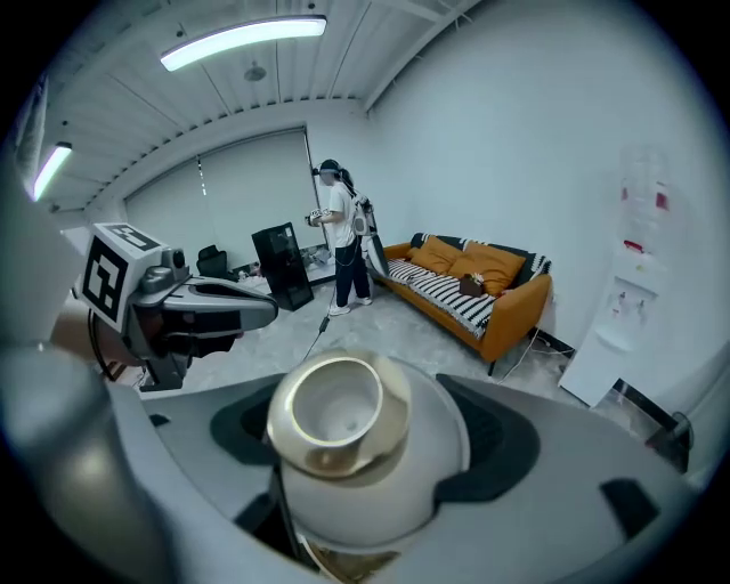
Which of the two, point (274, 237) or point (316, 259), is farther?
point (316, 259)

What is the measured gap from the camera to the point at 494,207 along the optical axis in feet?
3.816

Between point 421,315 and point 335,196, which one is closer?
point 335,196

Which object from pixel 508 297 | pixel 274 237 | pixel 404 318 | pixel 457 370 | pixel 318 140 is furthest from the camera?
pixel 318 140

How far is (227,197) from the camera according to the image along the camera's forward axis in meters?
2.085

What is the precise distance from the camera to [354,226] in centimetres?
158.8

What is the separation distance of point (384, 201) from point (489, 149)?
1.961 m

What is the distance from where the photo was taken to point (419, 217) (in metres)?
2.136

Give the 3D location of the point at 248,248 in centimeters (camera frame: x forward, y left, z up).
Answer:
(246.5, 195.5, 71.1)

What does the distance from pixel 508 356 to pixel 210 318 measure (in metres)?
1.549

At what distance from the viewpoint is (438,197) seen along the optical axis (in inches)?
67.60

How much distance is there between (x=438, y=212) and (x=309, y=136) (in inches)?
88.11

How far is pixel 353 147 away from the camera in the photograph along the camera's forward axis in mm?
2291

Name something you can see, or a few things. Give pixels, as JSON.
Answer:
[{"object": "container", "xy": [342, 456]}]

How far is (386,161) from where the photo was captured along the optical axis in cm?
234.1

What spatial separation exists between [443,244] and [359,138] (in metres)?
2.258

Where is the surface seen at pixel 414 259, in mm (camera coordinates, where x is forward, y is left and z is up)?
(1906, -537, 363)

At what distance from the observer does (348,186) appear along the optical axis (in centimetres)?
151.5
